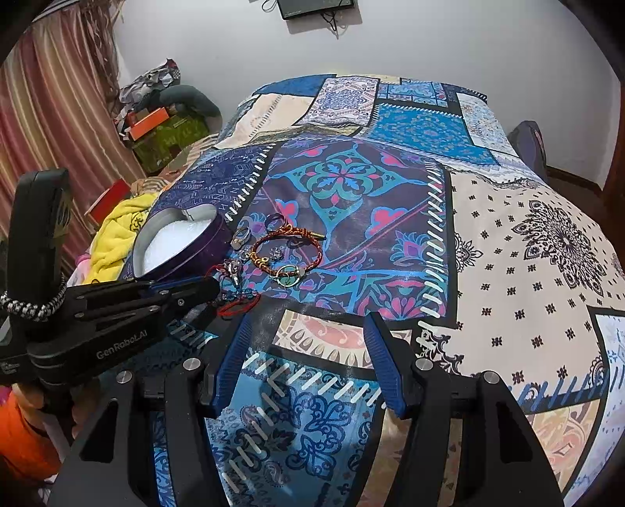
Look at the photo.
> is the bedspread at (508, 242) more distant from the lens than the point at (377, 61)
no
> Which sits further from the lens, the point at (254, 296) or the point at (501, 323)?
The point at (254, 296) is more distant.
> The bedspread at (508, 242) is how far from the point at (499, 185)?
Looks like 12.2 cm.
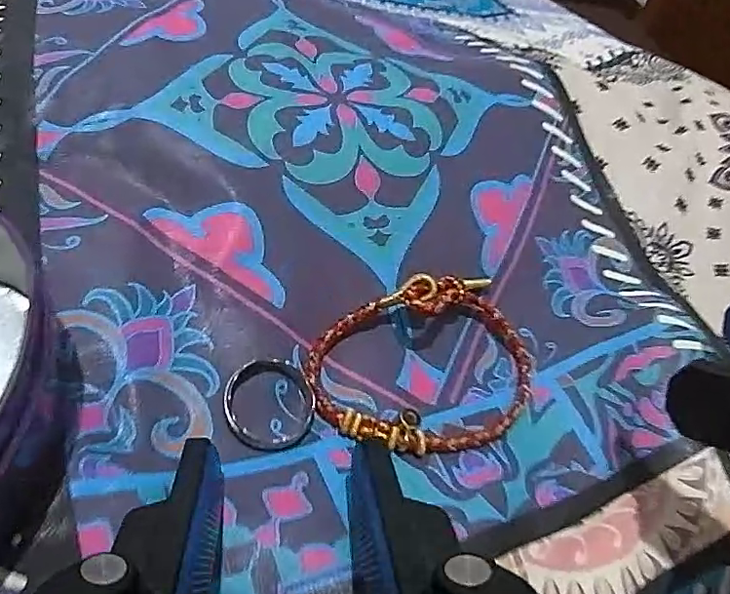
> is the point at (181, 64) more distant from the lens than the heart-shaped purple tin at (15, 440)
yes
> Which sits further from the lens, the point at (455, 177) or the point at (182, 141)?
The point at (455, 177) is more distant.
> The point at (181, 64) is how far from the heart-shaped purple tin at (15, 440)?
Looks like 12.8 cm.
